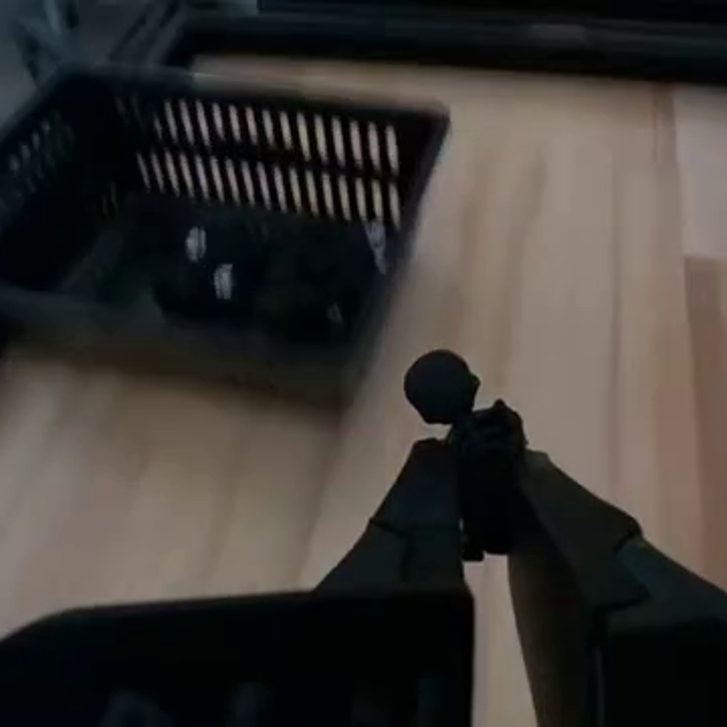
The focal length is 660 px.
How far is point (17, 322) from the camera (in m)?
0.223
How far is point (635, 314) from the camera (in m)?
0.242
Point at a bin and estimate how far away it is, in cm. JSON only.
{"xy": [168, 202], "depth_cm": 27.8}
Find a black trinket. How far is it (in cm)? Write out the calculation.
Position in the image: (441, 380)
Edge pixels: (419, 360), (465, 416)
Size in the image = √((465 − 419)² + (416 − 360)²) = 72 px
Physical size ≈ 1.2 cm
Depth = focal length × physical size ÷ size in the image = 660 × 1.2 ÷ 72 = 11.0 cm
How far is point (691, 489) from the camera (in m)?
0.203
